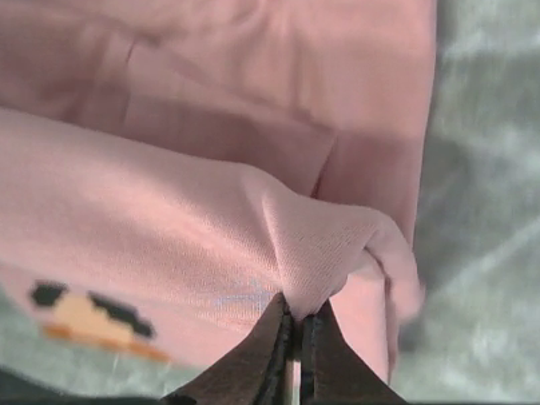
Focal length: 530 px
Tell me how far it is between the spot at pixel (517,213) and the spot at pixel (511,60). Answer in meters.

0.067

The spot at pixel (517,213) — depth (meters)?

0.221

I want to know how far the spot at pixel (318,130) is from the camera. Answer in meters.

0.229

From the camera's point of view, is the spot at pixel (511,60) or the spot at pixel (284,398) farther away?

spot at pixel (511,60)

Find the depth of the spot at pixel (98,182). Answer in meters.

0.174

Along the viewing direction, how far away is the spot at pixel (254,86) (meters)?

0.232

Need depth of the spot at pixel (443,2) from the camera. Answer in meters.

0.191

